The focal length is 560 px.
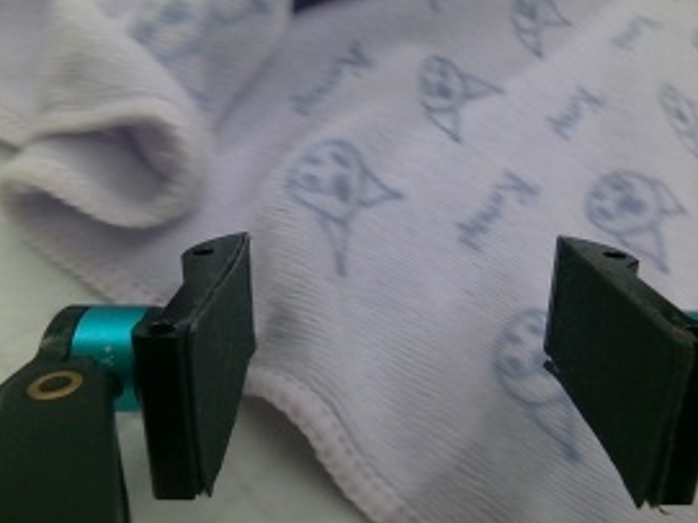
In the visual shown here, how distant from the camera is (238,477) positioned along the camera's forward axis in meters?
0.097

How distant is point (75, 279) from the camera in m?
0.110

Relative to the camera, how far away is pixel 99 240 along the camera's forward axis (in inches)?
4.06

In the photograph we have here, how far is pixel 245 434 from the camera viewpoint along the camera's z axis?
9.2 centimetres

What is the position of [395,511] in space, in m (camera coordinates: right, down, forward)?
(0.007, 0.037, 0.083)

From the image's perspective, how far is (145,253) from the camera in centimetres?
10.1

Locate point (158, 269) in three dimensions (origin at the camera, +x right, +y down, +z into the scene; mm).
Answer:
(-34, 1, 100)

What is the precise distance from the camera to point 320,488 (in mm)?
94

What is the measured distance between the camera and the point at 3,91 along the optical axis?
0.126 metres

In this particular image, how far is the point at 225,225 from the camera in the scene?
0.107m

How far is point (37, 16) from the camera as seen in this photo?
0.127 m

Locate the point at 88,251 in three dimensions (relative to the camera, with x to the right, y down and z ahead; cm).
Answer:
(-5.2, -0.2, 11.2)
